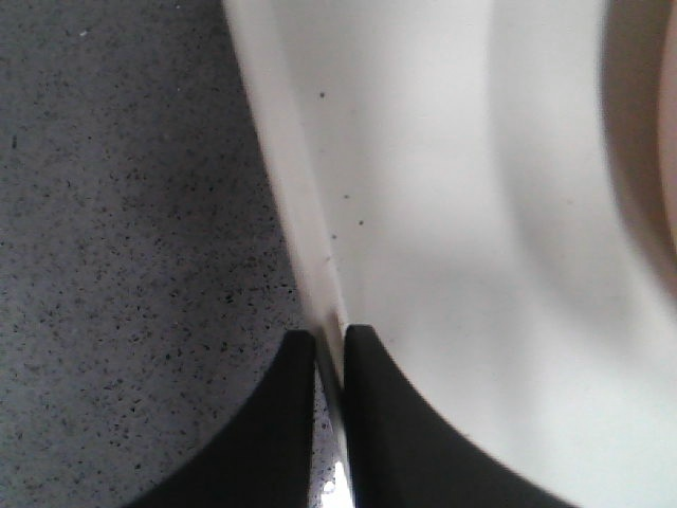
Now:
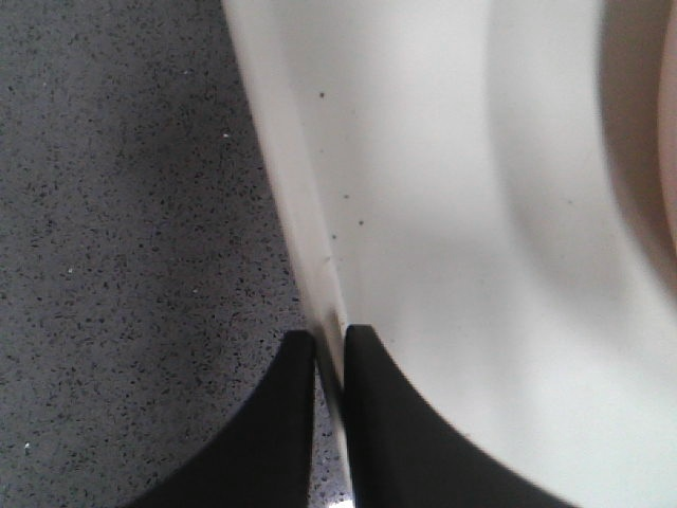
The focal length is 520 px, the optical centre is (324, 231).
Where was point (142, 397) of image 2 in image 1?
[125, 100]
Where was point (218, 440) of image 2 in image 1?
on the gripper
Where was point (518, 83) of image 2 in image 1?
out of view
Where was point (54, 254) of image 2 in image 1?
out of view
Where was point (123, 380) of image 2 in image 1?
[107, 84]
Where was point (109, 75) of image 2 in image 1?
out of view
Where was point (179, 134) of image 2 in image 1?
out of view
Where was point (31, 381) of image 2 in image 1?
[19, 81]
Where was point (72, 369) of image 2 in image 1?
[59, 73]
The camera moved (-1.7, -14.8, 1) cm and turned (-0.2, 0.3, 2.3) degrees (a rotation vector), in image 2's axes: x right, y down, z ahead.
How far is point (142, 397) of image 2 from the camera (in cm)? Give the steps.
Match in image 1: (125, 100)
Lens distortion: small
Without the rotation = (125, 100) rotated by (0.2, -0.3, -2.3) degrees = (117, 106)
Shift in y = 106 - 397 = -291 px
Pixels from centre = 106 - 231 = -125 px
Depth = (focal length * move down - pixels from centre * move ahead) / shift = (520 * (-14.8) - (-125) * 1) / (-291) = (-7696 - (-125)) / (-291) = -7571 / (-291) = 26.0 cm
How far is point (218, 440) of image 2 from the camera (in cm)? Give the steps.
Match in image 1: it moves with the camera, so can't triangulate
Estimated depth ~ 7.3 cm
